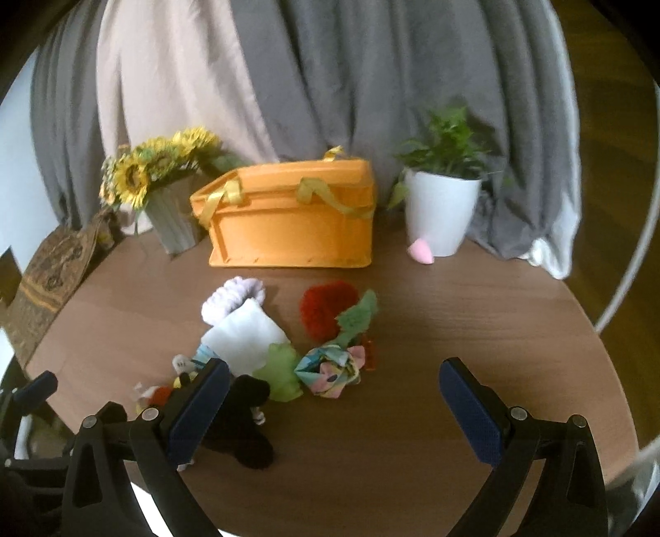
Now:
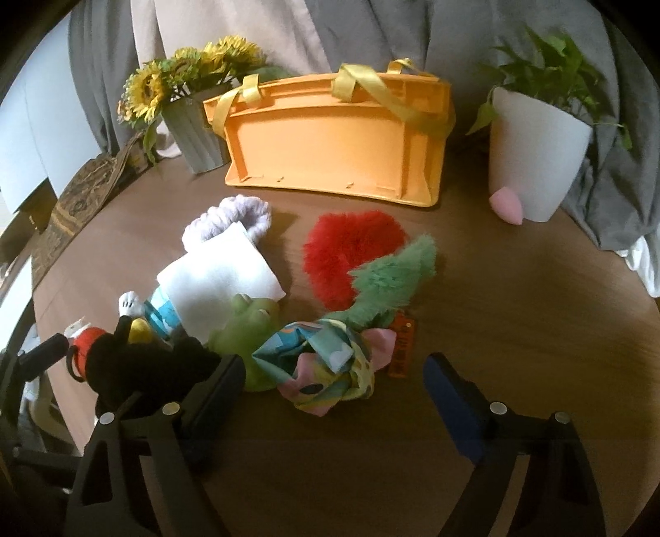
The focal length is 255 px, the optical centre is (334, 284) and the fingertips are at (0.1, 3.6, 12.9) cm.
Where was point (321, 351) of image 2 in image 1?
[333, 358]
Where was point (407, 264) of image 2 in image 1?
[364, 308]
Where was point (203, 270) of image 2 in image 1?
[236, 333]
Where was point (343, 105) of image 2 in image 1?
[304, 206]
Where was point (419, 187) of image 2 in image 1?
[358, 254]
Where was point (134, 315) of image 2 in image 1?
[190, 371]
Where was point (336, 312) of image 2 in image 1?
[330, 341]
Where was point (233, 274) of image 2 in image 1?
[256, 332]
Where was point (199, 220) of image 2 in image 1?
[214, 298]
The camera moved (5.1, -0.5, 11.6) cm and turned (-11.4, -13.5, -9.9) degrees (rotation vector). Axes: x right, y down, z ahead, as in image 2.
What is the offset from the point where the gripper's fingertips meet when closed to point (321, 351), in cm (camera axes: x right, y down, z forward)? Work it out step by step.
Match in image 1: (333, 358)
Lens distortion: small
Corrected for the turn = (333, 358) rotated by (11.4, 13.5, 9.9) degrees = (385, 310)
Parallax in x = 385 − 321 = 64 px
Pixels from centre = 385 − 334 = 51 px
Depth = (focal length × move right − pixels from centre × move ahead) ÷ parallax = (255 × 5.1 − 51 × 11.6) ÷ 64 = (1300.5 − 591.6) ÷ 64 = 708.9 ÷ 64 = 11.1 cm
Right of the camera = (x − centre x) × depth ÷ focal length = (321 − 334) × 11.1 ÷ 255 = -0.6 cm
Down from the camera = (y − centre y) × depth ÷ focal length = (351 − 284) × 11.1 ÷ 255 = 2.9 cm
From the fingertips = (right, down, depth) − fingertips = (-0.6, 2.9, 11.1) − (0.1, 3.6, 12.9) = (-0.7, -0.7, -1.8) cm
Between the fingers? maybe
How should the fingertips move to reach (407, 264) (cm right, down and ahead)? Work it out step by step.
Match in image 1: (364, 308)
Lens distortion: too large to triangulate
Depth by eye ≈ 13.1 cm
Right of the camera ≈ 3.9 cm
Down from the camera ≈ -1.0 cm
From the fingertips = (right, down, depth) − fingertips = (3.9, -1.0, 13.1) − (0.1, 3.6, 12.9) = (3.8, -4.6, 0.2) cm
Between the fingers? no
